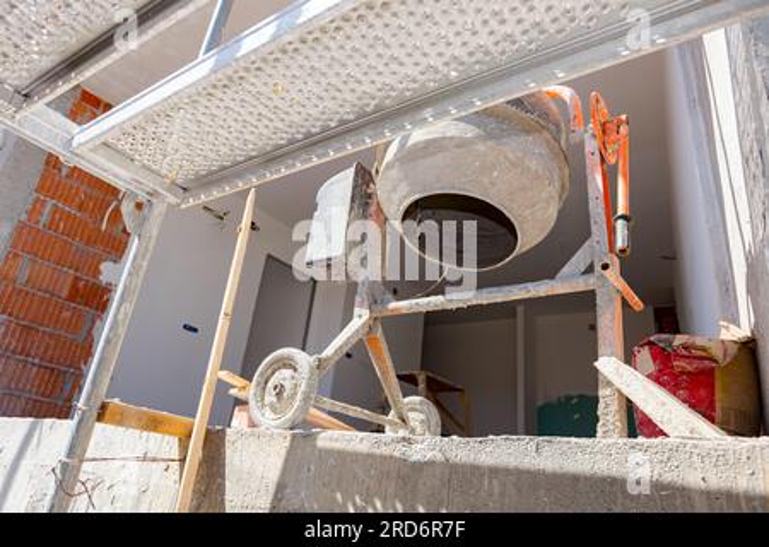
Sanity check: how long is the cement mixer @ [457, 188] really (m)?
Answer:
About 1.56 m
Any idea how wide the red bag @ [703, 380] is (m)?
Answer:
About 0.38 m
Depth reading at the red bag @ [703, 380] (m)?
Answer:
About 2.00 m
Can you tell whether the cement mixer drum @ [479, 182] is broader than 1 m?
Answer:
No
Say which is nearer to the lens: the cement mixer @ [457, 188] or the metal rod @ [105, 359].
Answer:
The metal rod
